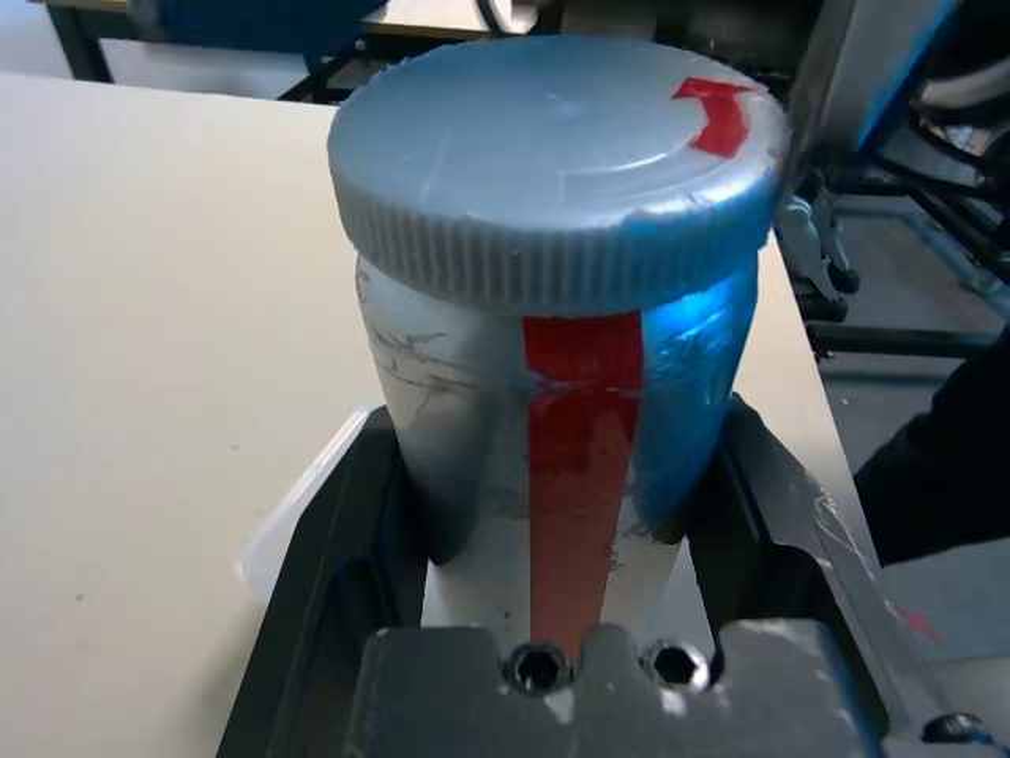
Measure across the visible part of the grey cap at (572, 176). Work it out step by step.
True span ≈ 4.3 cm
Endpoints: (333, 176), (775, 176)
Span in pixels = 775 - 333 = 442 px
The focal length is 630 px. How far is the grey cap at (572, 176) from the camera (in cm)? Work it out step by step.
Distance from the camera = focal length * true span / span in pixels = 630 * 4.3 / 442 = 6.1 cm
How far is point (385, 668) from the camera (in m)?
0.06
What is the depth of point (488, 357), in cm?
6.5
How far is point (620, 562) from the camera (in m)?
0.09
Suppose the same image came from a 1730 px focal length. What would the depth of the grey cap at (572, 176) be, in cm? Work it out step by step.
Distance from the camera = focal length * true span / span in pixels = 1730 * 4.3 / 442 = 16.8 cm
